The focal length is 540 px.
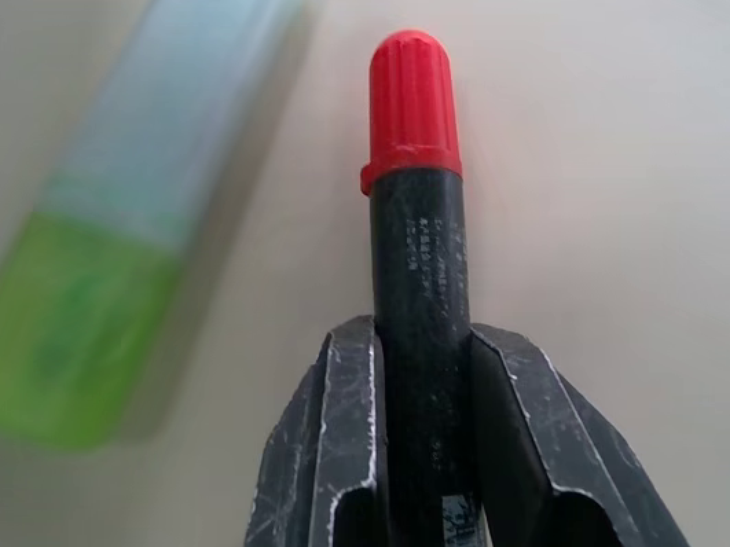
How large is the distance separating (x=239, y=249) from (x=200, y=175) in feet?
0.053

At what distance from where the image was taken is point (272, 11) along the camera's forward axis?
0.113 meters

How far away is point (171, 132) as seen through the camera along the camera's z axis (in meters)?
0.099

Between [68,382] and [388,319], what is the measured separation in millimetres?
51

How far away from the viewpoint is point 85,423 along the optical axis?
0.279 ft

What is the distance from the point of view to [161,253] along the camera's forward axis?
94 millimetres

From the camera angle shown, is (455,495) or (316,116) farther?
(316,116)

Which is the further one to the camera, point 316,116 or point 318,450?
point 316,116

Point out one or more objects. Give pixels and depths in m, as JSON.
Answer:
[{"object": "marker", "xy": [414, 223], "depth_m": 0.094}]

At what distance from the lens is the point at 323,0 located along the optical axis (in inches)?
5.04

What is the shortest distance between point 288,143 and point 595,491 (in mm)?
89

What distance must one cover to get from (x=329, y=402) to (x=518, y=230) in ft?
0.209

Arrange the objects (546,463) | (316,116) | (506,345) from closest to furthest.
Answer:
1. (546,463)
2. (506,345)
3. (316,116)

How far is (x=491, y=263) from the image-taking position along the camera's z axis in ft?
0.367

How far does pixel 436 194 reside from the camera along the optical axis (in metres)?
0.096

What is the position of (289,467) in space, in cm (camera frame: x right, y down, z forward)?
(-0.9, 2.2, 6.1)

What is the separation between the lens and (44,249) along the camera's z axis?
8.7cm

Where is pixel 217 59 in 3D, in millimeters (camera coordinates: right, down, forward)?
(-28, -41, 105)
